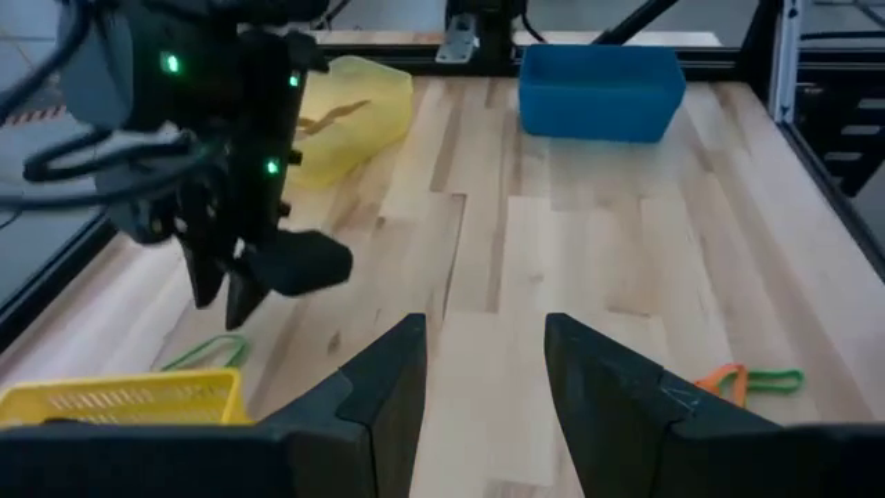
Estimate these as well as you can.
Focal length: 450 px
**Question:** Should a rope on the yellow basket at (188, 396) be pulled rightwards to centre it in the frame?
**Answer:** yes

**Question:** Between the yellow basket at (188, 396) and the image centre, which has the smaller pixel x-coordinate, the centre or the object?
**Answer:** the object

